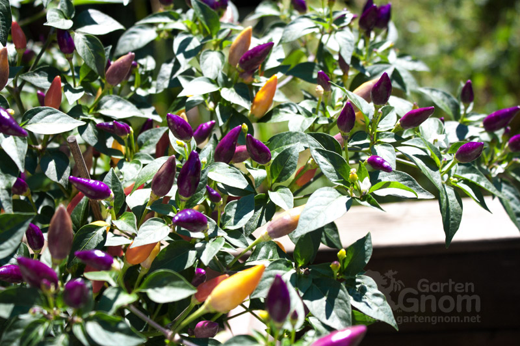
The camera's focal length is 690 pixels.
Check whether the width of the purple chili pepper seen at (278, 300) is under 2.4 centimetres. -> Yes
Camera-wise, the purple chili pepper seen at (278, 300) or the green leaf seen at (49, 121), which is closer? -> The purple chili pepper
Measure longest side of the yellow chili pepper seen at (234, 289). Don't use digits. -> Four centimetres
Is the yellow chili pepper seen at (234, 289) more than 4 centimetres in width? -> No
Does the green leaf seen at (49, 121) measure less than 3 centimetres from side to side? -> Yes
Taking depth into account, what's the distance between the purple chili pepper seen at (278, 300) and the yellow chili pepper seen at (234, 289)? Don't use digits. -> Four centimetres
